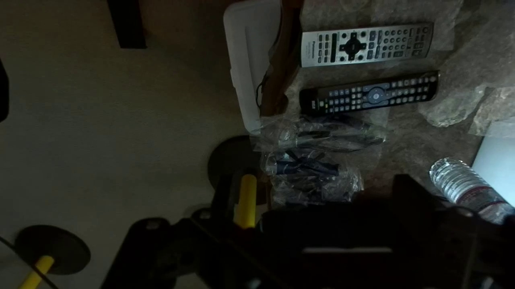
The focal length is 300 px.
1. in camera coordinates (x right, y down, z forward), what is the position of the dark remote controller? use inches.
[6.7, -3.2, 18.0]
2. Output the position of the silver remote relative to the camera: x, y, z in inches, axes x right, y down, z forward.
[6.0, -5.7, 16.6]
